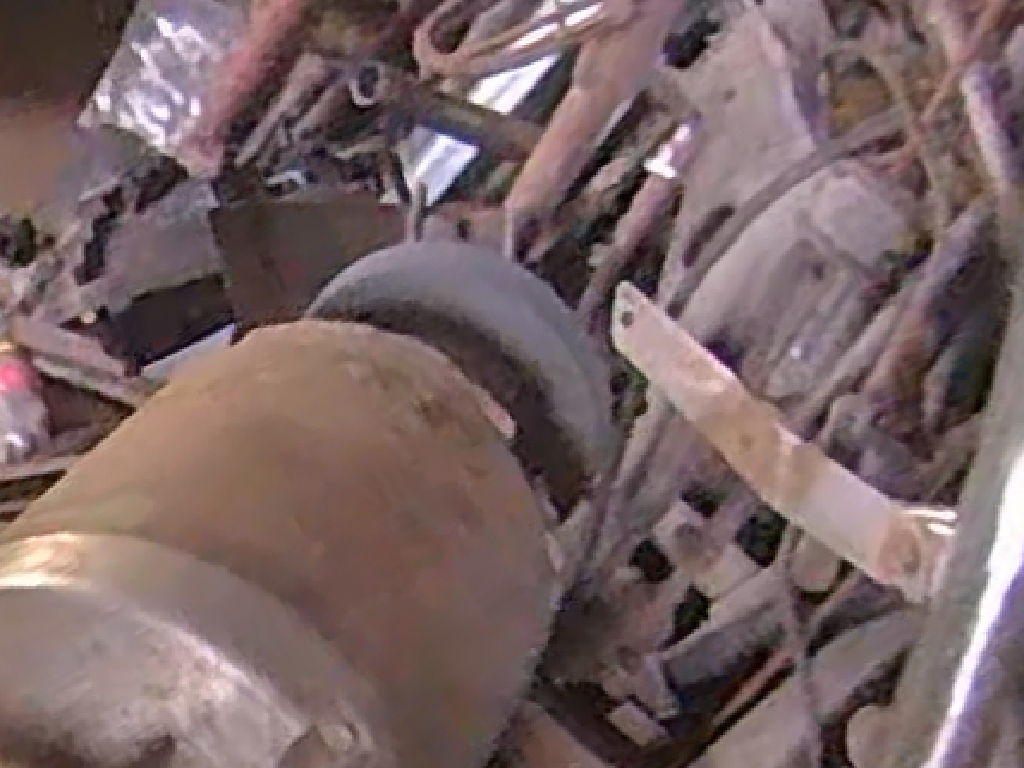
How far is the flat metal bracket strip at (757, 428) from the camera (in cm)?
81.7
